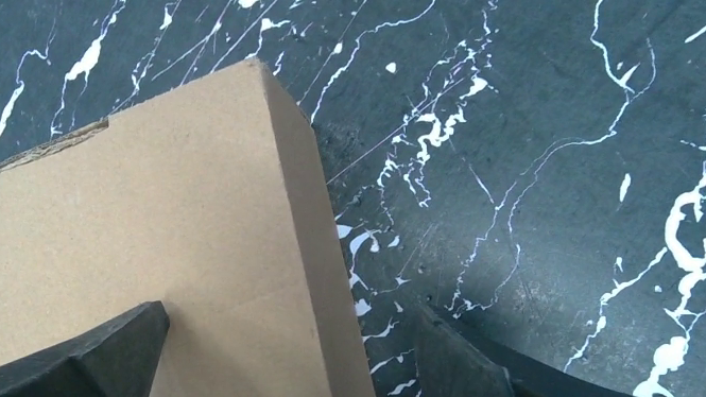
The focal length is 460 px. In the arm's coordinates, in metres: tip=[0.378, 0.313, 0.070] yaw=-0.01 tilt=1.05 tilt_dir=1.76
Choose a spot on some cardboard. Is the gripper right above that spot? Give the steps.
Cardboard: pixel (167, 209)
Going straight down, the gripper lands at: (285, 313)
Offset right in the image ~ -0.037 m
Offset up in the image ~ 0.035 m
Image right, in the arm's axes = (cos(yaw), sin(yaw)) = (cos(-0.01), sin(-0.01)) = (1.000, -0.010)
Image up, in the arm's axes = (-sin(yaw), cos(yaw)) = (0.010, 1.000)
Move = offset right * image right + offset up * image up = -0.037 * (1.000, -0.010) + 0.035 * (0.010, 1.000) = (-0.037, 0.035) m
Goal = tip + move = (0.378, 0.313) + (-0.037, 0.035) = (0.341, 0.348) m
Distance to move = sqrt((-0.037)**2 + 0.035**2) = 0.051 m
Lined up (within 0.02 m)? 0.051 >= 0.02, so no
